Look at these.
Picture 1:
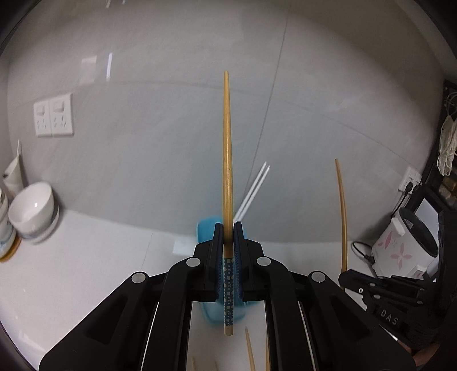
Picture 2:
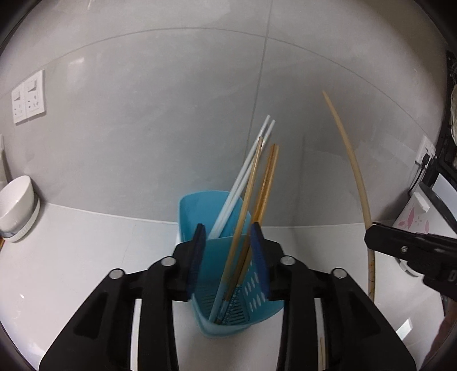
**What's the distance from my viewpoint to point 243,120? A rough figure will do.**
roughly 9 in

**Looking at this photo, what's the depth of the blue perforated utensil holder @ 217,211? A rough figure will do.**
roughly 9 in

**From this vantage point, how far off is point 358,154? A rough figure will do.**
roughly 11 in

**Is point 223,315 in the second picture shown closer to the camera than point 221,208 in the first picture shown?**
yes

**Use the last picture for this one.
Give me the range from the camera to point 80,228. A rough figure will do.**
roughly 11 in

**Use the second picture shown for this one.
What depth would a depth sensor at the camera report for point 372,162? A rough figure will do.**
roughly 11 in

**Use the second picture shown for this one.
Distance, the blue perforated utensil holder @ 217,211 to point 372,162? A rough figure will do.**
roughly 14 in

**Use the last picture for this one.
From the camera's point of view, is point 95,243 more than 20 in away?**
no

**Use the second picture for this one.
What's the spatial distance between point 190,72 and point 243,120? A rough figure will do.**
roughly 4 in

